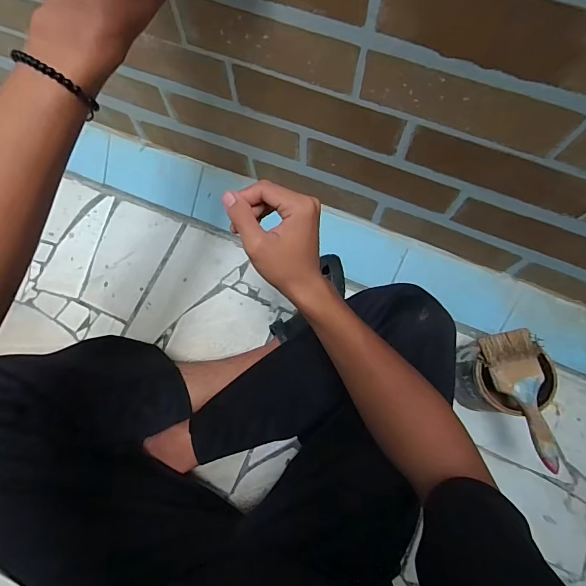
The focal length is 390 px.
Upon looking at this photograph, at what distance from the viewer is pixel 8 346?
2.366ft

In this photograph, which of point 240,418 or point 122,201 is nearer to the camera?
point 240,418

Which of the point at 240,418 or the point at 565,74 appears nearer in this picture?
the point at 565,74

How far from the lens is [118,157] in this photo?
77.9cm

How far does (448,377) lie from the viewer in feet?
1.605

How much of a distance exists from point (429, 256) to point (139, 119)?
0.567 meters

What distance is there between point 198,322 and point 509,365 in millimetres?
513

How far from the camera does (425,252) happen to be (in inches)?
27.35

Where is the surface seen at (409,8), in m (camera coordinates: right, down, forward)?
(0.100, -0.246, 0.347)

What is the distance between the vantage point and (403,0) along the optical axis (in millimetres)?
344

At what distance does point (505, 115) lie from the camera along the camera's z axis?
16.23 inches

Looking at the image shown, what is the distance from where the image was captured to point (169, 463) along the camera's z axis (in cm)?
59.3

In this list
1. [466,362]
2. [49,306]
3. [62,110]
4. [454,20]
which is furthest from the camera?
[49,306]

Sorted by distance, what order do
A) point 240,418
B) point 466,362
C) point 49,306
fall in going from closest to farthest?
1. point 240,418
2. point 466,362
3. point 49,306

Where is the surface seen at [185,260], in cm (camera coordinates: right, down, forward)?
(-20.9, -6.2, 75.6)

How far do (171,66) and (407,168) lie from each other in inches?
13.68

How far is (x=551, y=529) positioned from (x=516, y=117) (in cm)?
63.5

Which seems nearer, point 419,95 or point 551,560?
point 419,95

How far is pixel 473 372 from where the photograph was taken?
1.923 feet

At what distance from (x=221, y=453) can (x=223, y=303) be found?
27.3 centimetres

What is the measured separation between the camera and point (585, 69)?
338mm

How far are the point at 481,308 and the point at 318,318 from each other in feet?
1.455

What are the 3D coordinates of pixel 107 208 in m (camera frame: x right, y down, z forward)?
(-0.379, -0.172, 0.793)
